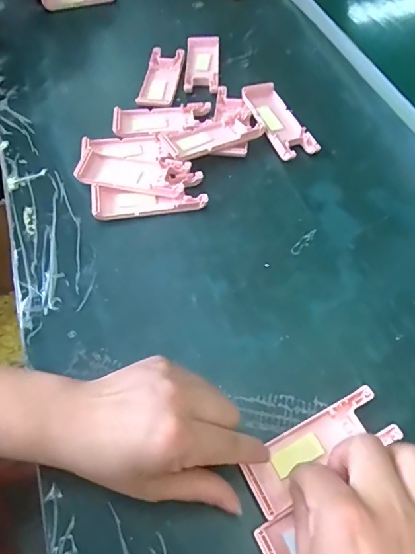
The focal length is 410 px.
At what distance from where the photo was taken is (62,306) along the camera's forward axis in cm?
33.3

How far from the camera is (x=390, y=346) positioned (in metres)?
0.31

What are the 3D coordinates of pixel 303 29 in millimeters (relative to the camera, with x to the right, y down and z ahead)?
(123, -316, 521)

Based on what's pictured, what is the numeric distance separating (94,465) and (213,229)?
0.22m

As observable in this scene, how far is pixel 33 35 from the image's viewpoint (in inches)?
20.52

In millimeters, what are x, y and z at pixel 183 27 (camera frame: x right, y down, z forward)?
(-33, -340, 556)

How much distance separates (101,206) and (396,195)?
10.95 inches

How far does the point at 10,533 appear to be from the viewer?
2.777 ft

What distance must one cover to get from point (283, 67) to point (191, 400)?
0.43 m

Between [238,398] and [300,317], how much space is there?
83 millimetres

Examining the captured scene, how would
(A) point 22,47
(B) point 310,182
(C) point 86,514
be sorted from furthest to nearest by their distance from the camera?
1. (A) point 22,47
2. (B) point 310,182
3. (C) point 86,514

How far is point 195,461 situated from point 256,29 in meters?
0.54

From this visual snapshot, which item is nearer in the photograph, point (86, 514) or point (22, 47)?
point (86, 514)

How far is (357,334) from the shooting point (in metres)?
0.32

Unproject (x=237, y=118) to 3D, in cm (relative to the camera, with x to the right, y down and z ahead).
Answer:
(3.2, -16.8, 43.1)

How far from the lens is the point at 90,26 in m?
0.56

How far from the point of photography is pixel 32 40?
508 mm

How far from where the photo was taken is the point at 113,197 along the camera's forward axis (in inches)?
15.14

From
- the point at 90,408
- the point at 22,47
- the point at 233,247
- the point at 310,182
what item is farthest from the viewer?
the point at 22,47

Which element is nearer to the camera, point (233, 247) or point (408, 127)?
point (233, 247)

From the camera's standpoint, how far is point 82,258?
353mm

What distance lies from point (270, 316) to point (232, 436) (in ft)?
0.39

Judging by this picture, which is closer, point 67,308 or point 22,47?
point 67,308
